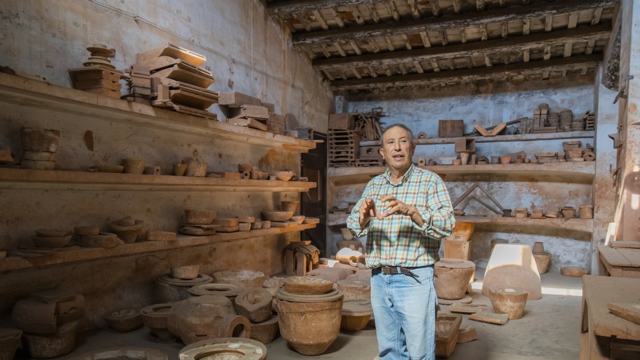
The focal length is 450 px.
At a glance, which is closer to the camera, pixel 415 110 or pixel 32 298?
pixel 32 298

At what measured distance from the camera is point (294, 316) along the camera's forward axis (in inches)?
169

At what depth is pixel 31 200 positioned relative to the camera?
4603 millimetres

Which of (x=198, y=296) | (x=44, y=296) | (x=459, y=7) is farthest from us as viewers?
(x=459, y=7)

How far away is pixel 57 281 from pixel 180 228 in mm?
1742

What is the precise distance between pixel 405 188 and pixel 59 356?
3.64 metres

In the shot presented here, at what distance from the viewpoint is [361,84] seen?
11.1 meters

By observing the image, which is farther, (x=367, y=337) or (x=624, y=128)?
(x=624, y=128)

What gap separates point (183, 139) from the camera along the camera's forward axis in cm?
642

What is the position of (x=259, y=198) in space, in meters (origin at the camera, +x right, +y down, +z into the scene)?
(-1.08, 0.33, 8.02)

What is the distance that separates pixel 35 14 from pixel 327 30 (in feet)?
18.7

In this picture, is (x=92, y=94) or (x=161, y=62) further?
(x=161, y=62)

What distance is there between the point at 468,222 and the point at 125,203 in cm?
675

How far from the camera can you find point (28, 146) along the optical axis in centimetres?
415

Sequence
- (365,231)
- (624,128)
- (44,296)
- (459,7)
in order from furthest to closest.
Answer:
(459,7) > (624,128) > (44,296) > (365,231)

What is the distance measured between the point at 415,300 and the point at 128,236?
139 inches

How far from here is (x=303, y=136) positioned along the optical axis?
8.44 metres

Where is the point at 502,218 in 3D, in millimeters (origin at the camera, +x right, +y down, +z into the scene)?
(3970, 841, 9684)

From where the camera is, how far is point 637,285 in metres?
3.61

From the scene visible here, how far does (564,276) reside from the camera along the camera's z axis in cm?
946

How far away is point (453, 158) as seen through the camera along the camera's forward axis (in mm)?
10209

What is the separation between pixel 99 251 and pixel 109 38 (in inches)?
102

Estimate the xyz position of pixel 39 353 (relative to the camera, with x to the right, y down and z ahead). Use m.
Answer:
(-2.60, 1.60, 4.13)
